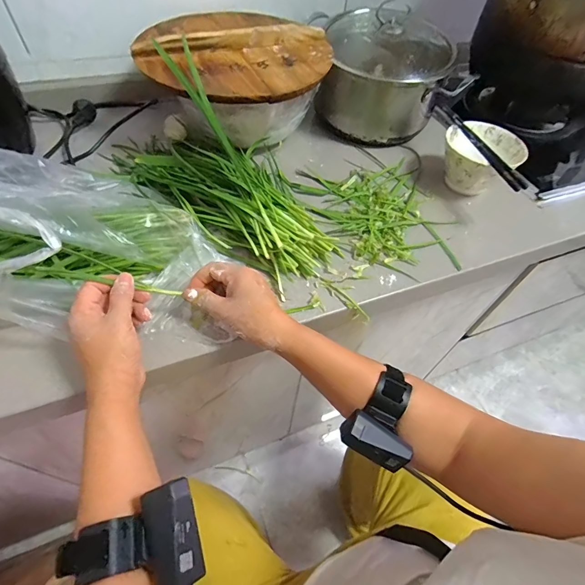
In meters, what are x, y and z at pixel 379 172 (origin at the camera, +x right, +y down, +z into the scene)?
(0.153, -0.211, 0.628)

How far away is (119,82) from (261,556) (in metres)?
0.831

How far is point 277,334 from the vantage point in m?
0.375

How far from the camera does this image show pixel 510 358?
1.290m

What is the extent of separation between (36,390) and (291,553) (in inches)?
32.60

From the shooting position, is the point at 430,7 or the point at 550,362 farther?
the point at 550,362

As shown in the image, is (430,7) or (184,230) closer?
(184,230)

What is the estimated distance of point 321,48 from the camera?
1.906ft

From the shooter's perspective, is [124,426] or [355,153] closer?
[124,426]

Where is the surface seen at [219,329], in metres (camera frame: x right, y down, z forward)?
(-0.087, 0.044, 0.424)

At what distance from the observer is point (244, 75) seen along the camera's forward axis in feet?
1.669

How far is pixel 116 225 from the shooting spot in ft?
1.424

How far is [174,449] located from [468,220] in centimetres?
95.8

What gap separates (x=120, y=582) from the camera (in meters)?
0.251

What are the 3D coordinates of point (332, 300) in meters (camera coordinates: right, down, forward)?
(0.052, 0.010, 0.462)

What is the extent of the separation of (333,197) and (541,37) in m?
0.464

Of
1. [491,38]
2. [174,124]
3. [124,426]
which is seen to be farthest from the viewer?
[491,38]

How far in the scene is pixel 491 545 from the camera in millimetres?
287

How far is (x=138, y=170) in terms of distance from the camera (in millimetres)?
544

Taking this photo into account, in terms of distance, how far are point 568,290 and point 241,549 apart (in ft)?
5.230

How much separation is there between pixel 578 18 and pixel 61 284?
828mm

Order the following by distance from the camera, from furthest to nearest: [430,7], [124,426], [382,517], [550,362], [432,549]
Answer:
[550,362] > [430,7] > [382,517] > [432,549] > [124,426]

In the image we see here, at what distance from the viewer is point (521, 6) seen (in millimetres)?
594
